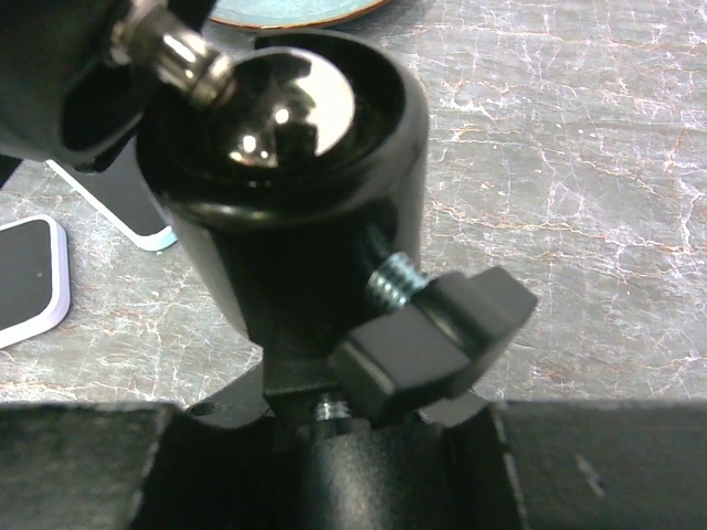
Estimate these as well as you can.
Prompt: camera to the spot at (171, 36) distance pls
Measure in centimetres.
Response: Approximately 6.4 cm.

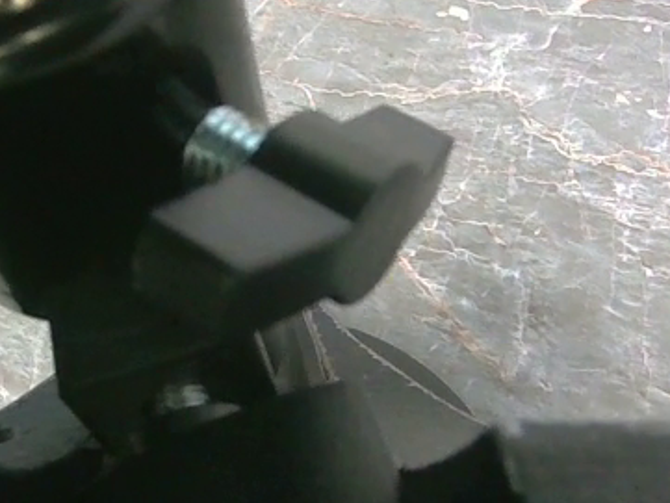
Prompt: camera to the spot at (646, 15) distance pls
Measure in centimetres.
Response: Approximately 26.0 cm.

